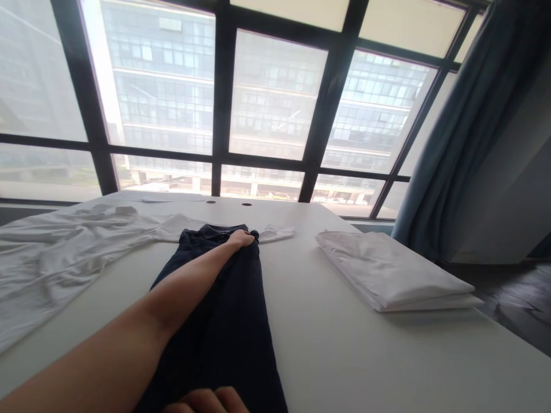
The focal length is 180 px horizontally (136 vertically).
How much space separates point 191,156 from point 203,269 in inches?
56.61

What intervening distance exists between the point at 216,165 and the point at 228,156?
144mm

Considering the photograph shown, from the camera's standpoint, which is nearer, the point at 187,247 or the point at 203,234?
the point at 187,247

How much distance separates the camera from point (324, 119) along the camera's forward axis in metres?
1.46

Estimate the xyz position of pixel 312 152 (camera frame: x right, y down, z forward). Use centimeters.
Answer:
(30.6, -59.1, 152.9)

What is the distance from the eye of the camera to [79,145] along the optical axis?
1.29 metres

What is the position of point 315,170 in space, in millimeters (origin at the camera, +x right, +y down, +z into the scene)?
(339, -409, 1581)

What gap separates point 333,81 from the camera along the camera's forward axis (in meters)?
1.41

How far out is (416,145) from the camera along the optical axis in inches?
69.67

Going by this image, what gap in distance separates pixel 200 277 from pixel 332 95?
1798 mm

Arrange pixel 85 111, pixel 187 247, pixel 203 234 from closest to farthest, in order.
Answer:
pixel 187 247 → pixel 203 234 → pixel 85 111

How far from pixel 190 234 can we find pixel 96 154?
1377 millimetres

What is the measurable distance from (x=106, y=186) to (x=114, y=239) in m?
1.29

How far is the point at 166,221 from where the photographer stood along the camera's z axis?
0.66 metres

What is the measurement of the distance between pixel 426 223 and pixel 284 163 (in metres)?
1.58

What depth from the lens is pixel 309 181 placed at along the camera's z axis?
162.0cm

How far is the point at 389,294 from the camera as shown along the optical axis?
0.38 m

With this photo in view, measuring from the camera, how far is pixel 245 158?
156.1 centimetres

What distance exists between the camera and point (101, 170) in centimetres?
134.3

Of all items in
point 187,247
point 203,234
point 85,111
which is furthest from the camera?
point 85,111

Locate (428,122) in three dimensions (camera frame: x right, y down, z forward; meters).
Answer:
(1.401, -1.029, 1.712)
